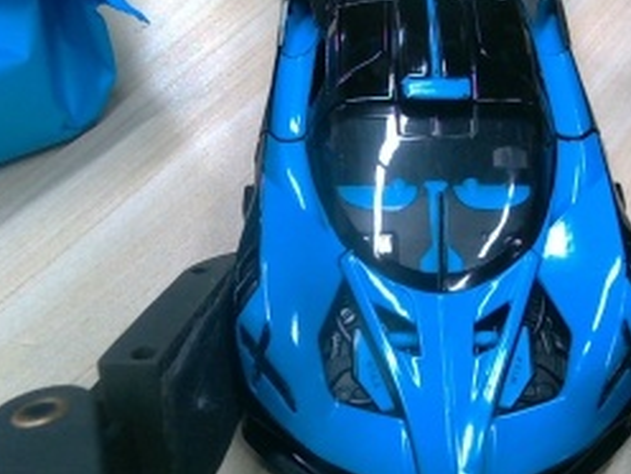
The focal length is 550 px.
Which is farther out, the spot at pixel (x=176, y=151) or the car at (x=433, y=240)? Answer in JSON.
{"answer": "spot at pixel (x=176, y=151)"}
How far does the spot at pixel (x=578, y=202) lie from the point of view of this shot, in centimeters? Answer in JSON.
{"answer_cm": 8.2}
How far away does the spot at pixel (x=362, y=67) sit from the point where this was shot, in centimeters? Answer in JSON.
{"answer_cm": 9.2}
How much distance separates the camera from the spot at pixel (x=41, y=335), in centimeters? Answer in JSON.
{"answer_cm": 11.4}
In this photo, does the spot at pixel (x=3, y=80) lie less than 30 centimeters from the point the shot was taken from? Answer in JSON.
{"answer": true}
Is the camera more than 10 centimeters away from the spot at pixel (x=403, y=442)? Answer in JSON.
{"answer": false}
